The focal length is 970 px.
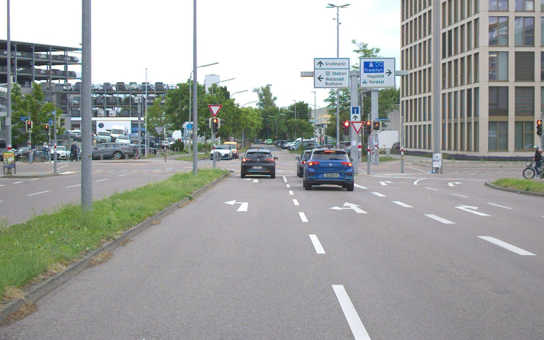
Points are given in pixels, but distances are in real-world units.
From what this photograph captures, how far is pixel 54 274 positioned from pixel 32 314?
1.76 meters

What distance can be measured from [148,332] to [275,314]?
4.68ft

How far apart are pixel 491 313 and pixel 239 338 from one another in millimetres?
2623

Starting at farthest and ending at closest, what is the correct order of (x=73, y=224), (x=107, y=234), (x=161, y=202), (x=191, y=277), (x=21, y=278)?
(x=161, y=202) > (x=73, y=224) > (x=107, y=234) > (x=191, y=277) > (x=21, y=278)

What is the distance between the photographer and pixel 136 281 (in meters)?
10.9

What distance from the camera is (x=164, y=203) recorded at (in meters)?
22.3

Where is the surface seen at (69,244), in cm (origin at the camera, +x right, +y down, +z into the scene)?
(-270, 98, 1295)

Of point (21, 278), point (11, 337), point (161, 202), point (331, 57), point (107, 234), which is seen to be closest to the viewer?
point (11, 337)

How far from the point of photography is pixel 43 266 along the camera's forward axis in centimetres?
1006

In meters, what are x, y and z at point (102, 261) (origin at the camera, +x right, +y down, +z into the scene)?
(-2.13, 1.15, 12.25)

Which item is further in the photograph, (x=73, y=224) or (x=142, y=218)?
(x=142, y=218)

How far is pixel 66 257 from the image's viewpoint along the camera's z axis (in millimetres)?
11242

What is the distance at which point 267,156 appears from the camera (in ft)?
156

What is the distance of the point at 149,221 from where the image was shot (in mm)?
17414

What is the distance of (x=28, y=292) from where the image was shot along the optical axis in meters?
9.13

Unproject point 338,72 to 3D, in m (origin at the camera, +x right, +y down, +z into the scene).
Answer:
(3.84, -5.62, 56.49)

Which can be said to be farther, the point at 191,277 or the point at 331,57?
the point at 331,57

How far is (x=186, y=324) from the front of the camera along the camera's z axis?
8364 mm

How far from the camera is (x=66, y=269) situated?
10714 mm

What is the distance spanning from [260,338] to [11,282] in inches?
97.7

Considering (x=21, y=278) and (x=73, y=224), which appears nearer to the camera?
(x=21, y=278)

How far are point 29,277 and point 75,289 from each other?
917mm

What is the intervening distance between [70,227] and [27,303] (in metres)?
6.47
